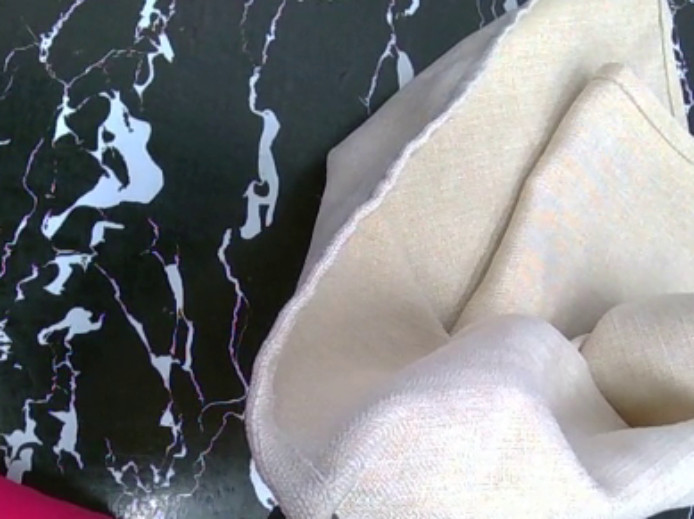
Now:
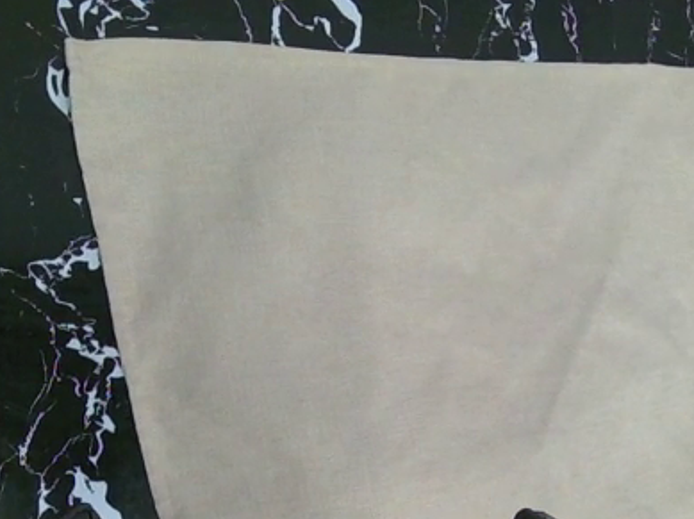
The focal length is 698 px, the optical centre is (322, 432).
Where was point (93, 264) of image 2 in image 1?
out of view
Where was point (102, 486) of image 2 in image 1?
[145, 127]
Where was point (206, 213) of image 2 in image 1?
out of view
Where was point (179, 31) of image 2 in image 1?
out of view
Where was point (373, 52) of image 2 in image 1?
out of view
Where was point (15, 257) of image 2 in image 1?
out of view
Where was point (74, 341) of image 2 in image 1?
out of view
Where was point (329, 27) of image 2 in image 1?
out of view
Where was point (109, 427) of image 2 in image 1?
[166, 53]
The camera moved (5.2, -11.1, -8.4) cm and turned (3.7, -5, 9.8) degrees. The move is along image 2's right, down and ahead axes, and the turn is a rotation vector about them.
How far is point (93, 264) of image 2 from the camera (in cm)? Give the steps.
In image 1: out of view, so can't triangulate
Estimated depth ≈ 35.7 cm
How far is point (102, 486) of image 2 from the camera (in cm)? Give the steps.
In image 1: (145, 127)
Lens distortion: small
Without the rotation = (145, 127) rotated by (-3.7, 5, -9.8) degrees = (169, 212)
Shift in y = 212 - 486 = -274 px
Pixels from centre = 212 - 432 = -220 px
Depth = (focal length × move down - pixels from centre × move ahead) / shift = (698 × (-11.1) - (-220) × (-8.4)) / (-274) = (-7747.8 - 1848) / (-274) = -9595.8 / (-274) = 35.0 cm
